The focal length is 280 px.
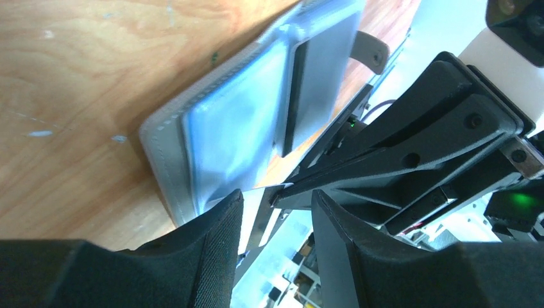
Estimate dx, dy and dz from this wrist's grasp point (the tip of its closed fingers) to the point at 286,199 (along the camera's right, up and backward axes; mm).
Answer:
(6, -7, -18)

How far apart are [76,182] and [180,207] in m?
0.05

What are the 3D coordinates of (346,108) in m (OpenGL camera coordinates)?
(0.092, 0.064, -0.365)

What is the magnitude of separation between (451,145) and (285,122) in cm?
8.7

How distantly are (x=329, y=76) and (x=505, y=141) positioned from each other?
0.10 m

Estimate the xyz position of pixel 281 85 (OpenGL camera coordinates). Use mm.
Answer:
(2, 35, -135)

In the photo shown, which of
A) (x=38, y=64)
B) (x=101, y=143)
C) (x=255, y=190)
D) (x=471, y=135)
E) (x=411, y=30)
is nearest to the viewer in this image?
(x=38, y=64)

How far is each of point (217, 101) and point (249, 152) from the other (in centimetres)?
5.0

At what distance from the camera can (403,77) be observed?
599mm

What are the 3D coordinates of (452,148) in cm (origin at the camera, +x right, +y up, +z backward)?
(8.5, 0.4, -13.2)

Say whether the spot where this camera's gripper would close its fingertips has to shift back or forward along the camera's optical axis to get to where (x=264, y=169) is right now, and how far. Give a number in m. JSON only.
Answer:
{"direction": "forward", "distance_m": 0.030}

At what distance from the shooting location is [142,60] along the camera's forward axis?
7.8 cm

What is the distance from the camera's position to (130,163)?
9.4cm

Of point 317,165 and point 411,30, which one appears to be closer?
point 317,165

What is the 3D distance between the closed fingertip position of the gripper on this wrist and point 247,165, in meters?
0.02

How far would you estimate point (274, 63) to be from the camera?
4.67 inches

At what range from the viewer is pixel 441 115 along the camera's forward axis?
0.15m

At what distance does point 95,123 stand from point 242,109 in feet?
0.18

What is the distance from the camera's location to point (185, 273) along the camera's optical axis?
6.0 centimetres

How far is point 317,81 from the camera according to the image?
16.2 centimetres

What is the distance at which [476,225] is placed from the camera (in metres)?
0.33

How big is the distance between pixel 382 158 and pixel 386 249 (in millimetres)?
93

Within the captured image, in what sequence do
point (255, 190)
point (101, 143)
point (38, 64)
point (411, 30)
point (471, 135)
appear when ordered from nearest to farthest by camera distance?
point (38, 64)
point (101, 143)
point (471, 135)
point (255, 190)
point (411, 30)

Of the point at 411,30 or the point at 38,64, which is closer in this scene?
the point at 38,64

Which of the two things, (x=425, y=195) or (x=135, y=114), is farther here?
(x=425, y=195)

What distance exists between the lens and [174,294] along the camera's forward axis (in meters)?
0.06

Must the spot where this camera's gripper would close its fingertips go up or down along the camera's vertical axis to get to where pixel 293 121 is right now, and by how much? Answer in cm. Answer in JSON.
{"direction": "up", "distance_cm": 4.0}
